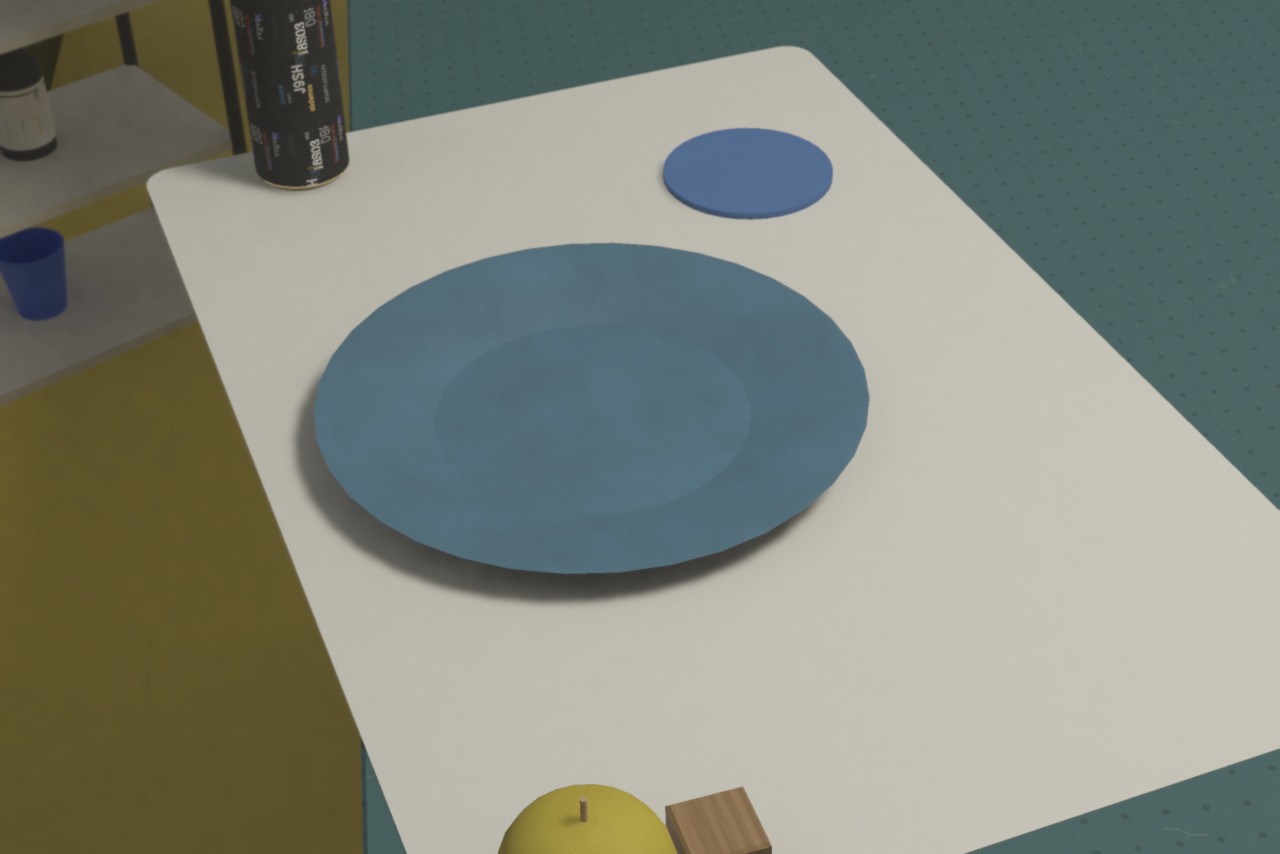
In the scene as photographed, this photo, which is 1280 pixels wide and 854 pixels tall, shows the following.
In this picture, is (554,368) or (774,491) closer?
(774,491)

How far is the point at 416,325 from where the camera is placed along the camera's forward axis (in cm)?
99.1

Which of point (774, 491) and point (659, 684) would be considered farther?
point (774, 491)

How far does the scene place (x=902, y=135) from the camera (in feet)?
3.81

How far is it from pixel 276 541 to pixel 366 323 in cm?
122.8

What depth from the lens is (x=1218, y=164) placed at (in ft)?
3.70

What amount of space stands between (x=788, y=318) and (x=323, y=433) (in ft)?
0.78

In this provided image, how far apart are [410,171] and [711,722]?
18.23 inches

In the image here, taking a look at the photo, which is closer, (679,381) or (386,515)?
(386,515)

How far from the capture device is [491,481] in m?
0.91

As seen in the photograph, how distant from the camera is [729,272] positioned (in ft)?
3.34

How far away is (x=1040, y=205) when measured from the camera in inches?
43.20

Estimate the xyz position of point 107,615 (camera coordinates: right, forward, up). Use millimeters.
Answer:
(-553, 2083, -196)

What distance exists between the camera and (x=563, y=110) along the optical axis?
46.94 inches

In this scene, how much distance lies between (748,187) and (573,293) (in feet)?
0.48

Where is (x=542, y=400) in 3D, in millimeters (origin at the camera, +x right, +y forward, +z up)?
(-46, 955, 13)

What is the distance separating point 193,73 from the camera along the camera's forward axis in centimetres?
304.8
